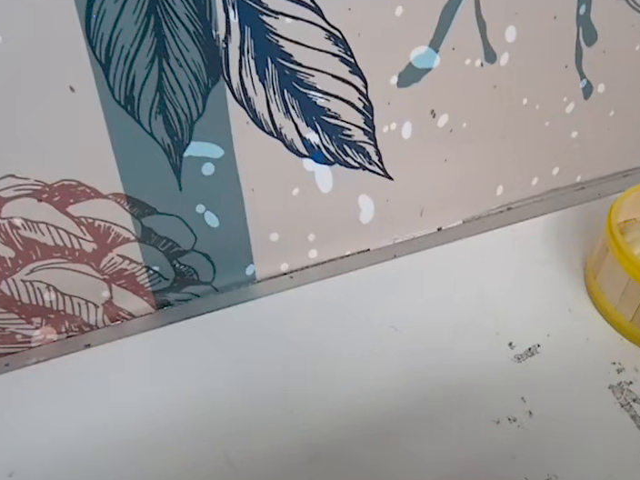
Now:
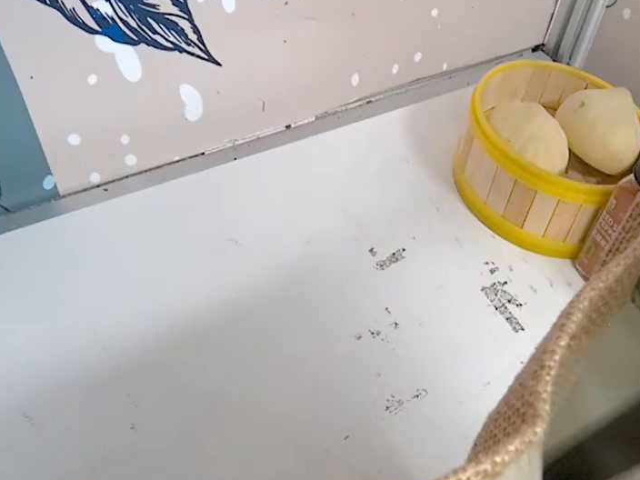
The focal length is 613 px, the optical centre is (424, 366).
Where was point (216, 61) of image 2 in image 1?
[390, 176]
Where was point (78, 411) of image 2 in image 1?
[269, 463]
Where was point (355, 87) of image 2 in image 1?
[498, 196]
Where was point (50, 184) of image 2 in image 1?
[251, 271]
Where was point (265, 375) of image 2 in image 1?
[417, 448]
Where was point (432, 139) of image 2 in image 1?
[567, 246]
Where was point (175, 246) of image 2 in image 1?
[346, 330]
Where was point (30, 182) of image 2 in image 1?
[237, 269]
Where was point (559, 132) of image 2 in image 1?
out of view
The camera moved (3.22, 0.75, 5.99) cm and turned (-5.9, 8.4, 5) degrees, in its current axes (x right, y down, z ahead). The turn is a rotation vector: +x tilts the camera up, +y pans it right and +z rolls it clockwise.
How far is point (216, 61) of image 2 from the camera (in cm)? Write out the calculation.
In image 1: (390, 176)
Lens distortion: small, but non-square pixels can throw off triangulation
Estimated depth: about 48.1 cm
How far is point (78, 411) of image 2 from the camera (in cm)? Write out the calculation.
In image 1: (269, 463)
Lens distortion: small
With the camera's turn undone = (269, 463) rotated by (5.9, -8.4, -5) degrees = (178, 420)
Disparity in x = 178 - 78 = 100 px
Pixels from centre = 178 - 424 = -246 px
Depth = (focal length * move right - pixels from centre * move ahead) / disparity = (613 * 3.22 - (-246) * 5.99) / 100 = (1973.86 - (-1473.54)) / 100 = 3447.4 / 100 = 34.5 cm
